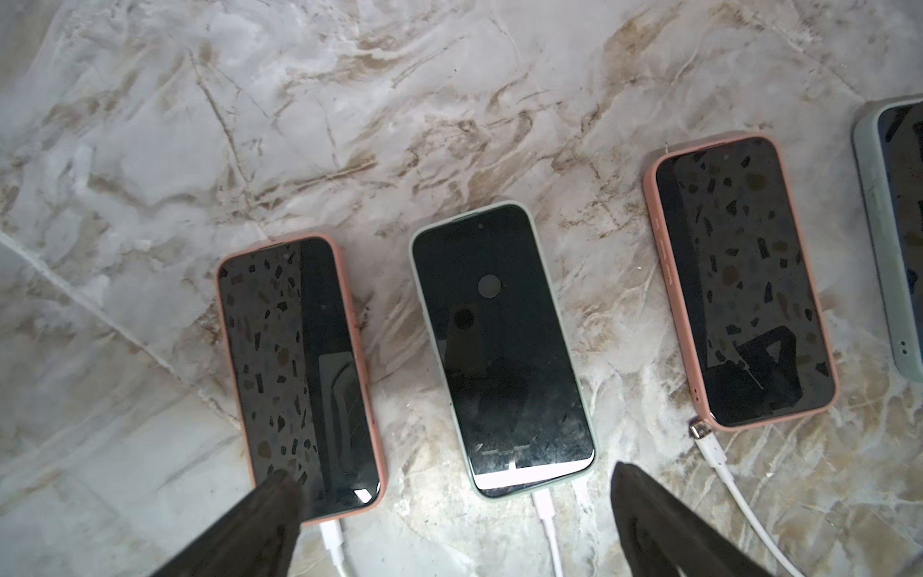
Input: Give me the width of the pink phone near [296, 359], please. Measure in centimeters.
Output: 7.3 cm
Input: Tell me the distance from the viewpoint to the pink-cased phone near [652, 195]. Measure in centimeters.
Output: 18.6 cm
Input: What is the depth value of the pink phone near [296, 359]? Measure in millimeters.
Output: 181 mm
